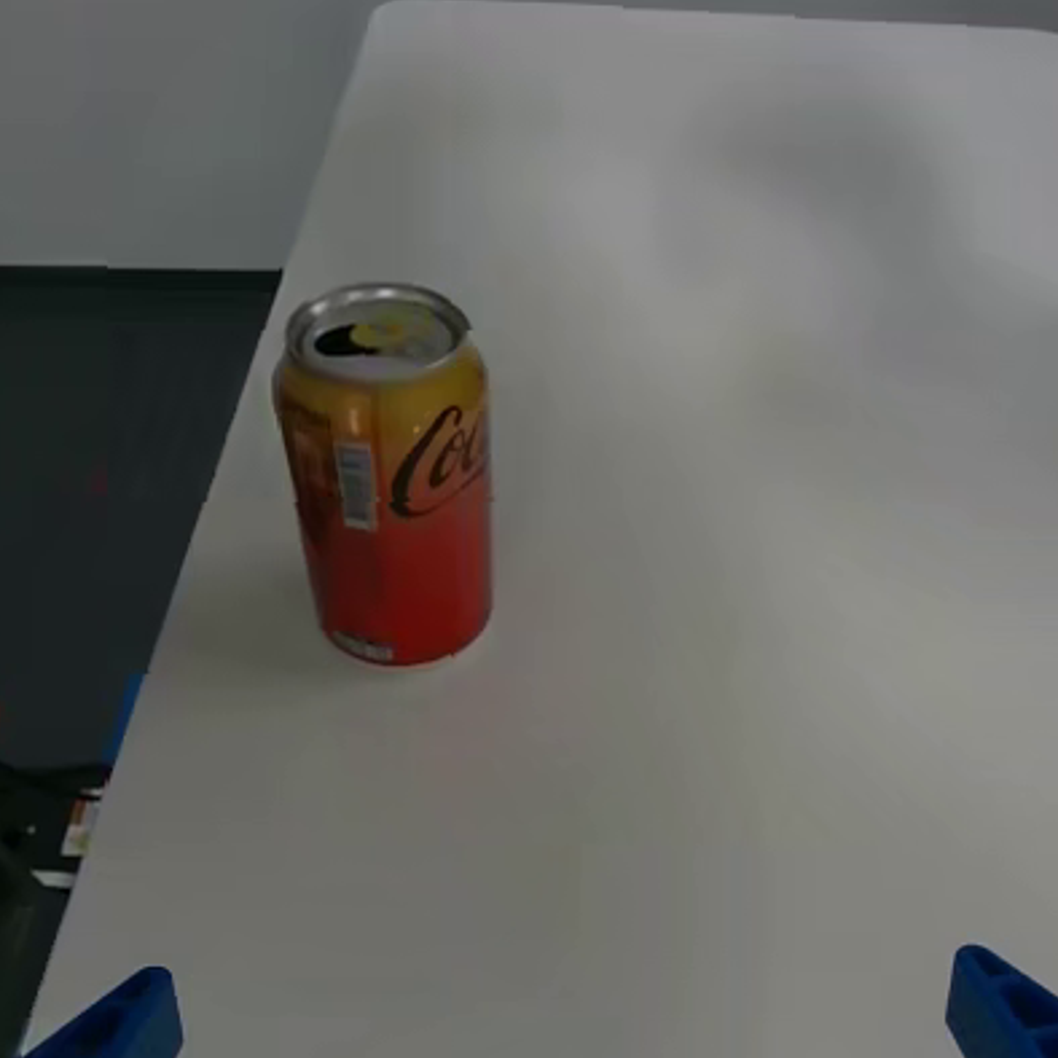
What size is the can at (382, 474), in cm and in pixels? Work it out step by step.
Physical size ≈ 12.6 cm
Edges: (379, 285), (386, 661)
Apparent size = √((386 - 379)² + (661 - 285)²) = 376 px
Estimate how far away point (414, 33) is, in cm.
83.6
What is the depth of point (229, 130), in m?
1.743
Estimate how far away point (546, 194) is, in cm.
65.4
